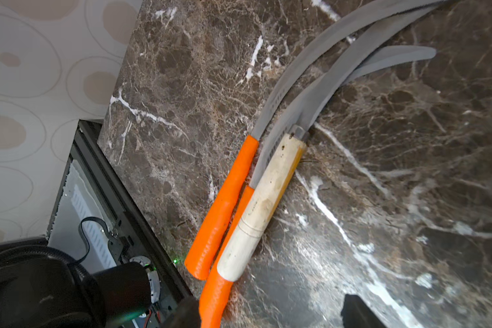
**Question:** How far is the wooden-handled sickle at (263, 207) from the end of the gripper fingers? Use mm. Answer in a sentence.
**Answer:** From the end effector fingertips to the wooden-handled sickle at (263, 207) it is 92 mm.

